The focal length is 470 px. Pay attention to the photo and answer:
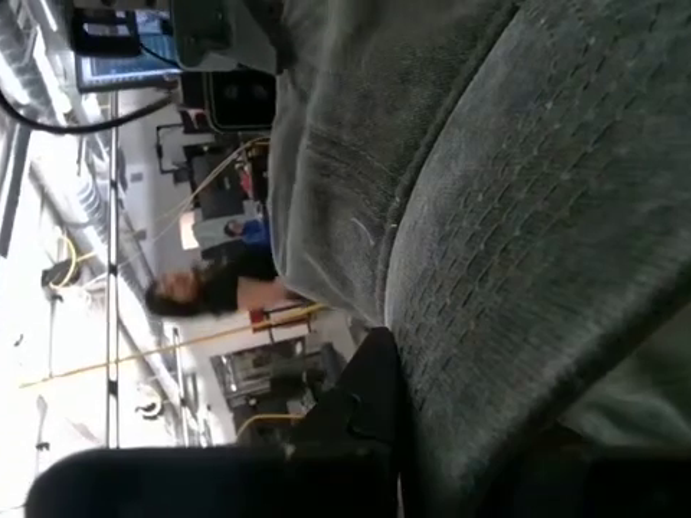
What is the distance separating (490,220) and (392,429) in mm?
40

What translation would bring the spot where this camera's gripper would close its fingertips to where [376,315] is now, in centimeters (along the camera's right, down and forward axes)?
(-0.3, -0.2, 3.6)

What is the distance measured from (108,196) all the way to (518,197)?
4606 millimetres

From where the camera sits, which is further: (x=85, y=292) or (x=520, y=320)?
(x=85, y=292)

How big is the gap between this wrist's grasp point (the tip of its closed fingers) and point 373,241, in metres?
0.04

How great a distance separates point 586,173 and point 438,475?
5.1 cm

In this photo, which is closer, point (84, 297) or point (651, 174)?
point (651, 174)

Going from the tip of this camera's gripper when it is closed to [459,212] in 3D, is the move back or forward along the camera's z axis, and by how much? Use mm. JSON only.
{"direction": "back", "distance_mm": 20}

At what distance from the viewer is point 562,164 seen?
0.07 metres

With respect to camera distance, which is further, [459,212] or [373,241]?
[373,241]

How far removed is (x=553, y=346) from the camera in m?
0.07

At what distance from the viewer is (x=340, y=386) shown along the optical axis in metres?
0.07

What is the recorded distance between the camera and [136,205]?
391.4 cm

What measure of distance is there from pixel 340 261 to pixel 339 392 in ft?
0.28

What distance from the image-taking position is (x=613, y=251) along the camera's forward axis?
65 mm

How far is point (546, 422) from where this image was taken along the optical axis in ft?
0.21

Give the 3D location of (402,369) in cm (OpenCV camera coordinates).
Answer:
(1.1, 2.1, 8.7)

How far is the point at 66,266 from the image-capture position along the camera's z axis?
380.6 cm

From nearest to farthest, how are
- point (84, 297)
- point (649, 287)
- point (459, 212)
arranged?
point (649, 287) → point (459, 212) → point (84, 297)

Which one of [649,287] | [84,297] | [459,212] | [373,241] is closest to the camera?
[649,287]

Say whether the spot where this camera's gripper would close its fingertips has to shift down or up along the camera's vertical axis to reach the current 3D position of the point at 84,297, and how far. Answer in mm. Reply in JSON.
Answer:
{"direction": "down", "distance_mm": 291}

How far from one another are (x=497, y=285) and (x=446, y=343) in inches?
0.54

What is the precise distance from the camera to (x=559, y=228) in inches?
2.81

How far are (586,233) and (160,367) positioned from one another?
4233 mm

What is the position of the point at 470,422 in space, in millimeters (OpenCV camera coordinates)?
(18, 23, 65)

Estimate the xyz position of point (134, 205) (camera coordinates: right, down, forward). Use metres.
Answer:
(-1.753, -0.449, 3.914)

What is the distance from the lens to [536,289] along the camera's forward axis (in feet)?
0.23
